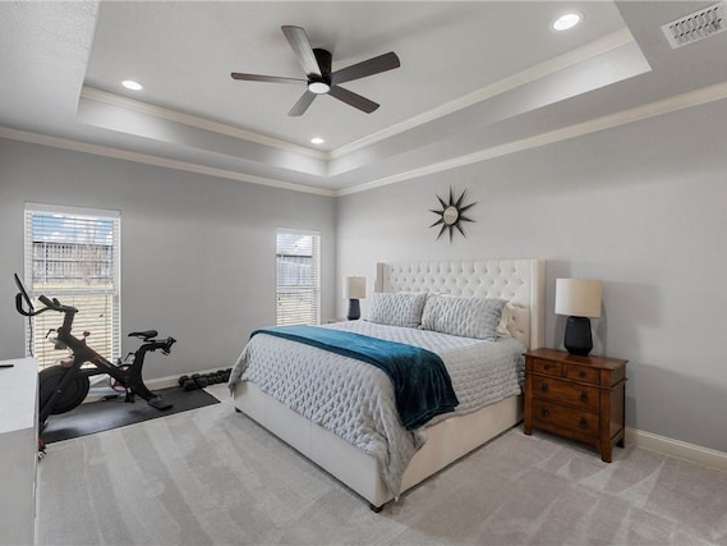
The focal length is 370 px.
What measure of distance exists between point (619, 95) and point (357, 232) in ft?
11.8

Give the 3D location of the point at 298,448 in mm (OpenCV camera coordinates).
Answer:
(-496, 1324, 2784)

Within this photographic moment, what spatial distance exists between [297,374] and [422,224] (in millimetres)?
2712

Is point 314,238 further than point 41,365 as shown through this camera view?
Yes

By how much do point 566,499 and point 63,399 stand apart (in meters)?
4.01

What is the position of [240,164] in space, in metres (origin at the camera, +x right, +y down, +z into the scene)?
(-1.50, -1.33, 4.47)

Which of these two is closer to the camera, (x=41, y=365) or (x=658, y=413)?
(x=658, y=413)

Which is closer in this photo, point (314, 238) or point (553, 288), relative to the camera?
point (553, 288)

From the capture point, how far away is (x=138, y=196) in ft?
13.6

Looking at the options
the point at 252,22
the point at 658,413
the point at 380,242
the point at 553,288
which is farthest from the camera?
the point at 380,242

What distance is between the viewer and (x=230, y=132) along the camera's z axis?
4.14m

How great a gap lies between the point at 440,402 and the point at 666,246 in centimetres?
219

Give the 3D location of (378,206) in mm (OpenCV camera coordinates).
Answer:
(216, -967, 5381)

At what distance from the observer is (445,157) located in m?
4.28

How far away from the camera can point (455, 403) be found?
2.58 metres

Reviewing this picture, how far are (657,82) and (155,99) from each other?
13.5 feet

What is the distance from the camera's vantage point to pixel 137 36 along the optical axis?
8.15 feet

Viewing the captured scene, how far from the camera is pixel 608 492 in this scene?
239cm

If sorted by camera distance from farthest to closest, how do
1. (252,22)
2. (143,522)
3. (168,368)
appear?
(168,368)
(252,22)
(143,522)

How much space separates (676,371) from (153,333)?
4713 millimetres

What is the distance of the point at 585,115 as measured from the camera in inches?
126

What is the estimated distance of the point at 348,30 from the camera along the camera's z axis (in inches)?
98.2

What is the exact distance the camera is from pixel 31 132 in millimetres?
3468
